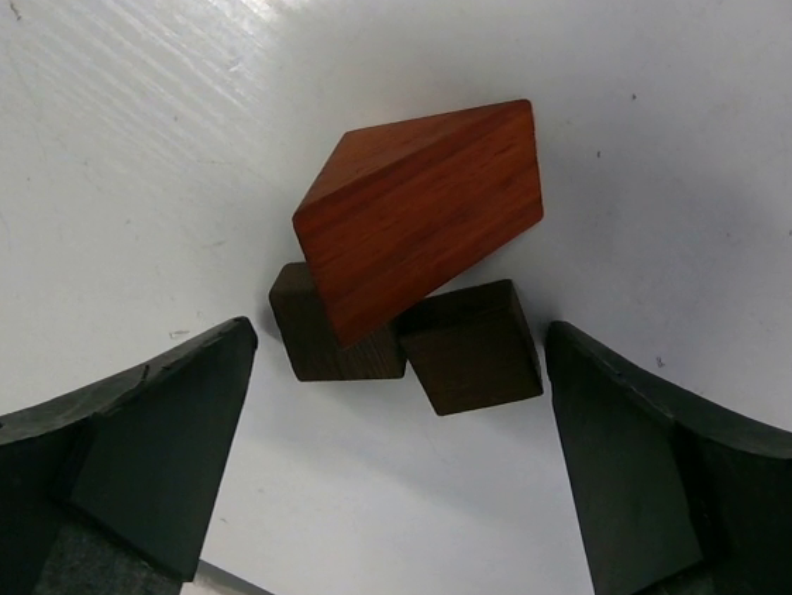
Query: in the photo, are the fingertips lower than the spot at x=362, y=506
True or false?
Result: false
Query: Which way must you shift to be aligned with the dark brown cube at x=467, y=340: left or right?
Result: right
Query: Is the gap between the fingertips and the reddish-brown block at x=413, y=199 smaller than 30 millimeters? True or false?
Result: false
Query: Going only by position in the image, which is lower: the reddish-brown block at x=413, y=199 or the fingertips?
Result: the fingertips
